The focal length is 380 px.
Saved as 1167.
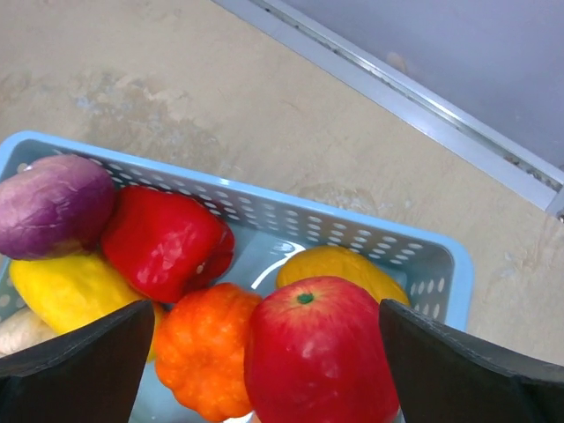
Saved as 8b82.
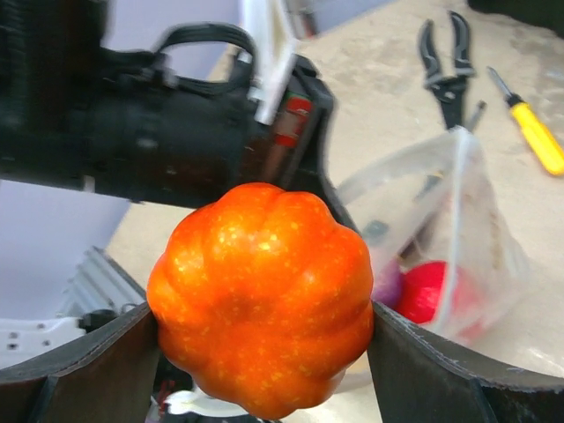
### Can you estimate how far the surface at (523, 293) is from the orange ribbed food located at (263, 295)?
Just about 12.8 inches.

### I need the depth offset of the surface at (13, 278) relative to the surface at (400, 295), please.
Something like 11.8 inches.

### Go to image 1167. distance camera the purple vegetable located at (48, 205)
7.9 inches from the camera.

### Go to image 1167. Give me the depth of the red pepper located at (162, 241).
About 9.2 inches from the camera.

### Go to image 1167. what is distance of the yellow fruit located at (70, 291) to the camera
Roughly 9.3 inches from the viewpoint.

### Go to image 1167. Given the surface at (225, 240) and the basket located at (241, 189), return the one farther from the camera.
the surface at (225, 240)

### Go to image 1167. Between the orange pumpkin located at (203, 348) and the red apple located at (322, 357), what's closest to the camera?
Looks like the red apple.

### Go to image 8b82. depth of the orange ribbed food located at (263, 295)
Close to 4.2 inches.

